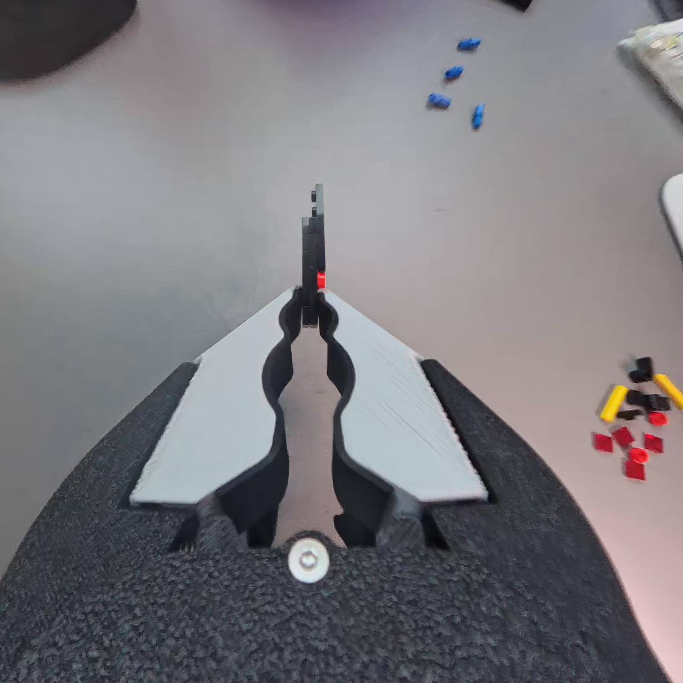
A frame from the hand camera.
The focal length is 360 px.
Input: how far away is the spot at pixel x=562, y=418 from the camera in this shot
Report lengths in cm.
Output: Roughly 20.1 centimeters from the viewpoint.
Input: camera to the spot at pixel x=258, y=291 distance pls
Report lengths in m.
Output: The spot at pixel x=258, y=291 sits about 0.181 meters away.
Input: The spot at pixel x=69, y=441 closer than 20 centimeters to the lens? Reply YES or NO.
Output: YES
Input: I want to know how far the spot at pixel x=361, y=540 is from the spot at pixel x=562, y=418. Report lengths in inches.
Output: About 4.8 inches apart.
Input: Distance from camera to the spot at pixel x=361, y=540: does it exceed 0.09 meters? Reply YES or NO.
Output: YES
